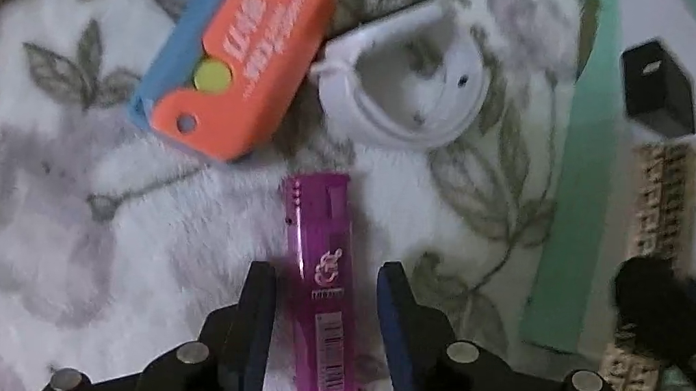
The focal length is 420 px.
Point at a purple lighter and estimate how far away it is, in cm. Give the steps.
Pixel: (323, 300)
Opposite edges: (295, 300), (351, 297)
Size in pixels = sqrt((351 - 295)^2 + (300 - 297)^2) = 56 px
True size: about 1.7 cm
Depth = focal length * true size / size in pixels = 420 * 1.7 / 56 = 12.8 cm
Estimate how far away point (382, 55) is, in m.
0.148
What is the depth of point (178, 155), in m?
0.124
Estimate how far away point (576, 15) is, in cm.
18.8
